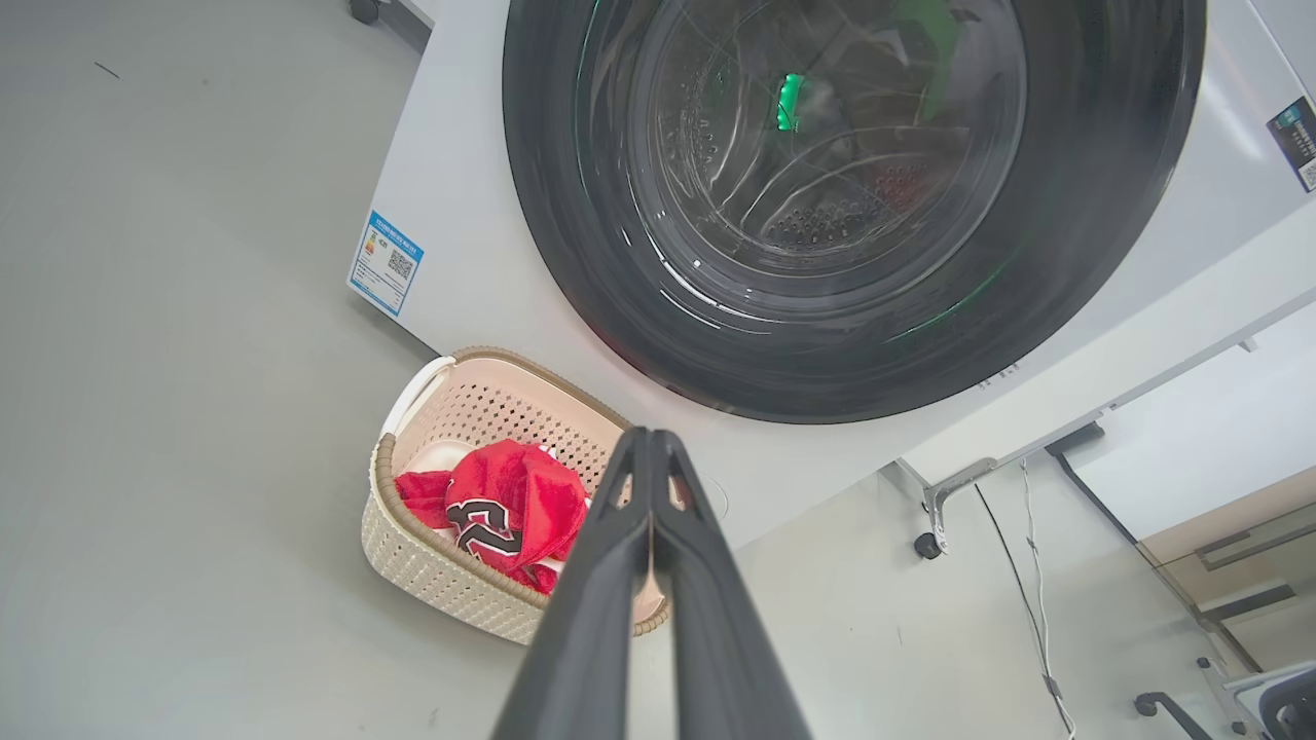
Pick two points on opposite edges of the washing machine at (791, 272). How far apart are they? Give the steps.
True span ≈ 73.6 cm
Endpoints: (351, 272), (1202, 272)
Apparent span = 1202 - 351 = 851 px
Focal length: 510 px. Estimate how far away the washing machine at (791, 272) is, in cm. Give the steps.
Depth = focal length * true span / apparent span = 510 * 73.6 / 851 = 44.1 cm
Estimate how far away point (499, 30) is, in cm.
37.9
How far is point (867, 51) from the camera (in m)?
0.370
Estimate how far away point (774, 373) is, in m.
0.446
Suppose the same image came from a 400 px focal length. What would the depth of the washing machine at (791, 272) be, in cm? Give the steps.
Depth = focal length * true span / apparent span = 400 * 73.6 / 851 = 34.6 cm
